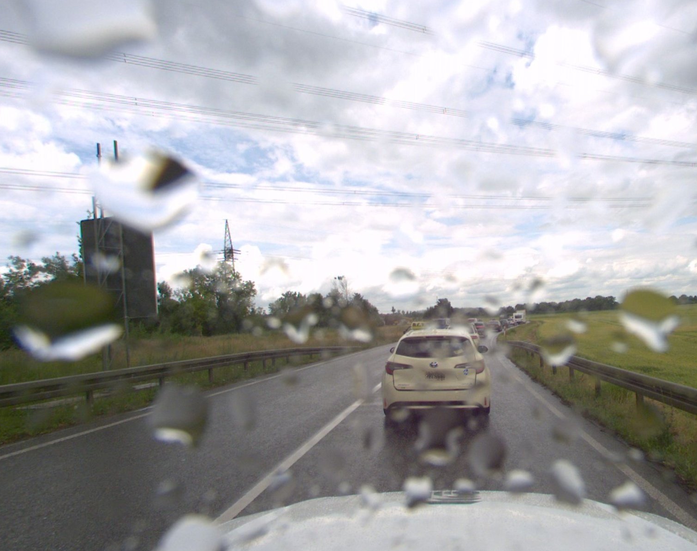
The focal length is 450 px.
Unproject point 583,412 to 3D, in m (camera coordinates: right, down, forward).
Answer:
(3.88, 2.21, 6.61)

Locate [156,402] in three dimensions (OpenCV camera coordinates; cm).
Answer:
(-386, 265, 1011)

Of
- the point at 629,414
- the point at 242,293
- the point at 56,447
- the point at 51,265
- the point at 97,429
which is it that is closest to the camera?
the point at 629,414

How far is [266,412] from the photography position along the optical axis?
27.5 feet

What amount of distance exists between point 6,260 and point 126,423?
56.0 m

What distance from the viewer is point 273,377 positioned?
13915 millimetres

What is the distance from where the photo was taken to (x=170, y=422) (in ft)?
25.1

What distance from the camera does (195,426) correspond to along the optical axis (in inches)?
289

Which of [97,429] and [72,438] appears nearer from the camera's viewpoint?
[72,438]

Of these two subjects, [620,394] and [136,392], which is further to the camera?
[136,392]

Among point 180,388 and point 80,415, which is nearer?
point 80,415

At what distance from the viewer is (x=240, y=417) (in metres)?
7.90

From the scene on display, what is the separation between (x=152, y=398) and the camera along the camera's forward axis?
405 inches

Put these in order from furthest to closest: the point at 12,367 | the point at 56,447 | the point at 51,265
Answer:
the point at 51,265
the point at 12,367
the point at 56,447

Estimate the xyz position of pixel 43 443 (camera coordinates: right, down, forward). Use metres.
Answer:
(-4.09, 2.33, 6.95)

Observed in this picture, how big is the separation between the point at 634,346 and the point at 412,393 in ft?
92.6

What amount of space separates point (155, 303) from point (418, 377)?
7988mm

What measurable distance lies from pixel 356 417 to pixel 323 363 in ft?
37.5

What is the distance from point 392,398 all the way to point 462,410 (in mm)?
1050

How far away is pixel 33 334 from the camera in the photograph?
1651 inches

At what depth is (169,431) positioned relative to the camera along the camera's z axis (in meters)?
7.14

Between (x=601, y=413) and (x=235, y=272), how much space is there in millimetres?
79716

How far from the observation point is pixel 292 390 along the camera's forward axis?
35.6 ft
